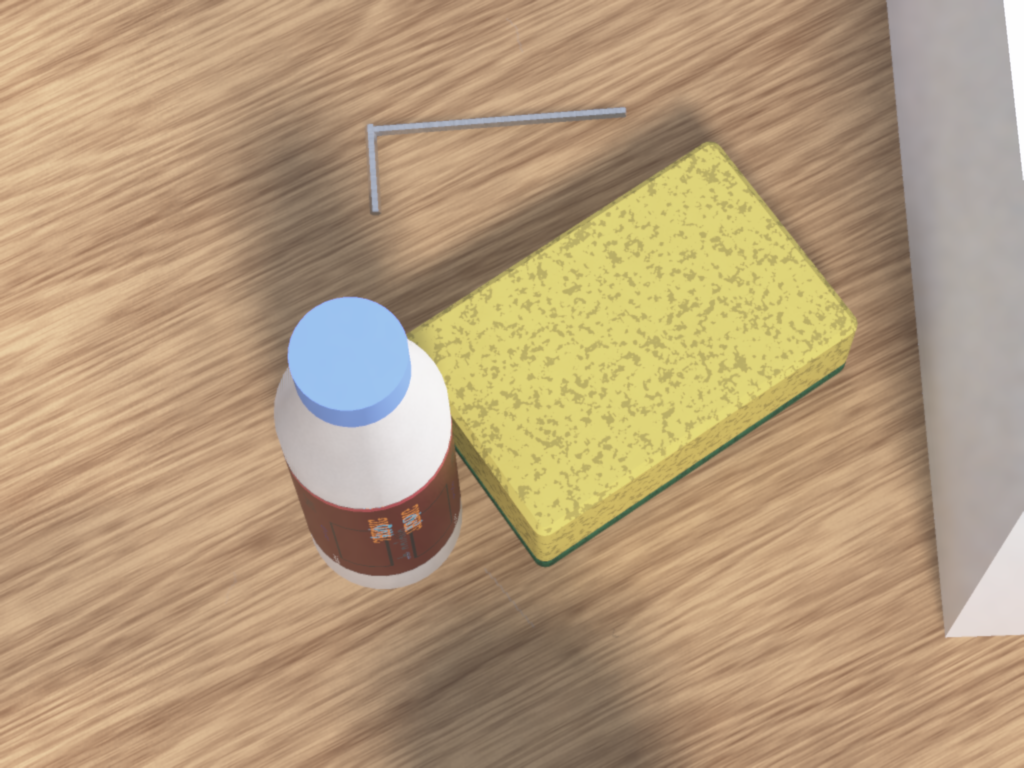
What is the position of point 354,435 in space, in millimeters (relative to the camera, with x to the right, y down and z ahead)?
(-40, 13, 624)

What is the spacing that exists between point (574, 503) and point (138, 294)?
0.16 meters

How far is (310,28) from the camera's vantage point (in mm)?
798

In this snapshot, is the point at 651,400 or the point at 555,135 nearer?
the point at 651,400

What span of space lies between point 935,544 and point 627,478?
3.94 inches

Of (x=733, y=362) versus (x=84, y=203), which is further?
(x=84, y=203)

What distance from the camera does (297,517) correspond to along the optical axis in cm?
74.2

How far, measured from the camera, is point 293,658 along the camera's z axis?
72.8 centimetres

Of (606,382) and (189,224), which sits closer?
(606,382)

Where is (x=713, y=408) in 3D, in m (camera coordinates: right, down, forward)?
(0.058, 0.007, 0.713)

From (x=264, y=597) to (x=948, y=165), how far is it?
0.777 ft

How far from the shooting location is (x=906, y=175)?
76.9 cm

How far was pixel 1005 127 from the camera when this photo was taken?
0.61m

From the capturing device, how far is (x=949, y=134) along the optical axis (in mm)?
690

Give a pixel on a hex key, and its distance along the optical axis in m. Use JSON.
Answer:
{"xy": [463, 125], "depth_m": 0.782}

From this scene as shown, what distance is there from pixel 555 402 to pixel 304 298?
99 mm

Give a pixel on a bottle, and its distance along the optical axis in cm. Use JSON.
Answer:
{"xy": [369, 445], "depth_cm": 62.8}

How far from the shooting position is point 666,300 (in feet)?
2.38

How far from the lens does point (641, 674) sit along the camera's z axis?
0.72 m
